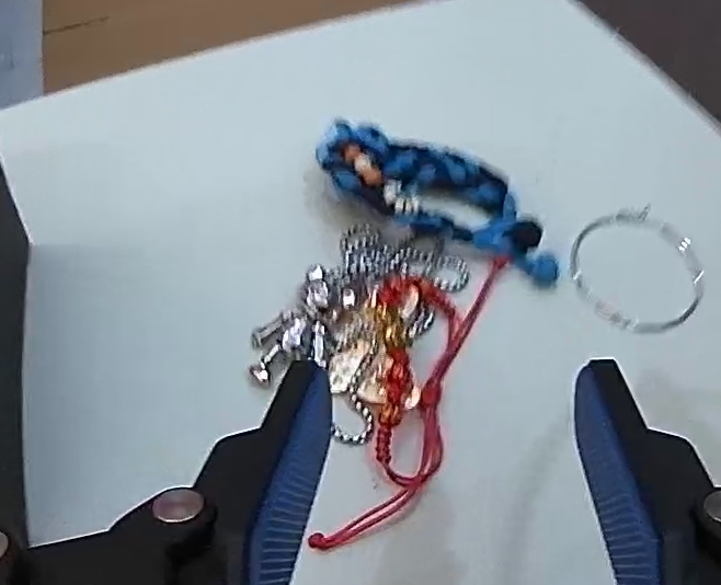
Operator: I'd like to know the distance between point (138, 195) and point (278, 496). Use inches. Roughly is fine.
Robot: 7 inches
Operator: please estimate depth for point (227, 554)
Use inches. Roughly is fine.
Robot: 3 inches
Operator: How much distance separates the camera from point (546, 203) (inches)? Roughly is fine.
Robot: 10 inches
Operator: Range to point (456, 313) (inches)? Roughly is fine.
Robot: 8 inches
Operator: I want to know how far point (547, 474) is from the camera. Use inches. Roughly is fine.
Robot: 7 inches
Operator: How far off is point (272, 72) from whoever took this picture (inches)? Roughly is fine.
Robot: 11 inches
